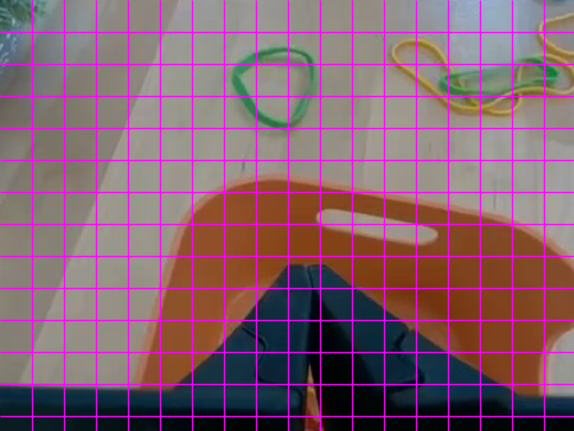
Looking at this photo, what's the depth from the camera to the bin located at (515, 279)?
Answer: 200 mm.
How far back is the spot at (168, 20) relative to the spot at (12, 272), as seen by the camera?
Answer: 88 mm.
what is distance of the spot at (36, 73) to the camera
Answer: 291 mm.
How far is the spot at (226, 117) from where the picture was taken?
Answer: 291 mm.
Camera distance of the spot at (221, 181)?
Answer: 271 mm.
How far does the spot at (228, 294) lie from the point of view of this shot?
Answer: 230 mm.
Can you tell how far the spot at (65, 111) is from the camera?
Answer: 281 mm.
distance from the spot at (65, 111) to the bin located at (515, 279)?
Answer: 251 mm.
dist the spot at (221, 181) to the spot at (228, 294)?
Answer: 70 mm.
